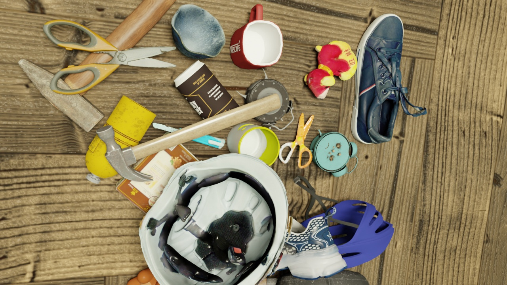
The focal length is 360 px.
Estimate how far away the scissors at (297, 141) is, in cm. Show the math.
Edges: (311, 115), (300, 168)
Real size across the view ~ 12.0 cm
Size in the image = sqrt((311 - 300)**2 + (168 - 115)**2) = 54 px
Distance from the camera = focal length * real size / size in the image = 360 * 12.0 / 54 = 80.0 cm
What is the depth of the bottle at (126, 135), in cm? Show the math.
Edges: (140, 104), (89, 180)
Real size across the view ~ 16.9 cm
Size in the image = sqrt((140 - 89)**2 + (180 - 104)**2) = 92 px
Distance from the camera = focal length * real size / size in the image = 360 * 16.9 / 92 = 66.1 cm
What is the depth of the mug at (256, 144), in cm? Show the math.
Edges: (228, 134), (279, 150)
Real size across the view ~ 10.8 cm
Size in the image = sqrt((279 - 228)**2 + (150 - 134)**2) = 53 px
Distance from the camera = focal length * real size / size in the image = 360 * 10.8 / 53 = 73.4 cm
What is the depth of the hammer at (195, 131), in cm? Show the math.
Edges: (100, 138), (281, 103)
Real size across the view ~ 33.9 cm
Size in the image = sqrt((281 - 100)**2 + (138 - 103)**2) = 184 px
Distance from the camera = focal length * real size / size in the image = 360 * 33.9 / 184 = 66.3 cm
